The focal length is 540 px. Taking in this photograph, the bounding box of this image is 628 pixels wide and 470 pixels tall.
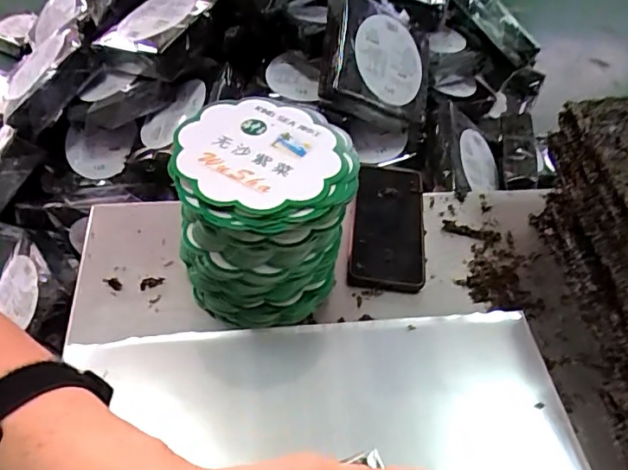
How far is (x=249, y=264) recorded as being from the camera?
44.7 centimetres

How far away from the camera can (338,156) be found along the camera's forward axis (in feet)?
1.414

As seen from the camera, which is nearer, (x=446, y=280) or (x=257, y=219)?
(x=257, y=219)

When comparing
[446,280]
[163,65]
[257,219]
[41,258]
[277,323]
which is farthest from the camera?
[41,258]

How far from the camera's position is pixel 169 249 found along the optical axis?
53.9cm

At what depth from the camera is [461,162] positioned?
0.884m

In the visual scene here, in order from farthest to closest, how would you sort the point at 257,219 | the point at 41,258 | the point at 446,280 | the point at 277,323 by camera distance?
1. the point at 41,258
2. the point at 446,280
3. the point at 277,323
4. the point at 257,219

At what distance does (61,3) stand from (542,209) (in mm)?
1200

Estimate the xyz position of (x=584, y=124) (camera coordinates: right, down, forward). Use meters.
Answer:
(0.256, -0.105, 0.508)

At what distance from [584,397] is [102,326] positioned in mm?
432

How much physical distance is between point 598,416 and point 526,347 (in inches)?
3.18

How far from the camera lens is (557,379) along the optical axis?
48.1cm

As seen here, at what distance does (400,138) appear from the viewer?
37.44 inches

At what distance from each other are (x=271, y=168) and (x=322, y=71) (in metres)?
0.485

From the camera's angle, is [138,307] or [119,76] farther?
[119,76]

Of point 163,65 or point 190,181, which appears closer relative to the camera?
point 190,181

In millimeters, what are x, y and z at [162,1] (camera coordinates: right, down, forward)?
(-261, -403, 922)

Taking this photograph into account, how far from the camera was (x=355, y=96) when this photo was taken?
839mm

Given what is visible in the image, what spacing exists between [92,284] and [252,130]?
213mm

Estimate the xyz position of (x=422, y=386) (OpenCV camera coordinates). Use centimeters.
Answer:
(9.7, 13.6, 47.9)

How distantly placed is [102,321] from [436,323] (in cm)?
30.4

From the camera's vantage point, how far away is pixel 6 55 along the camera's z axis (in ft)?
5.486

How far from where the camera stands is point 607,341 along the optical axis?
499mm
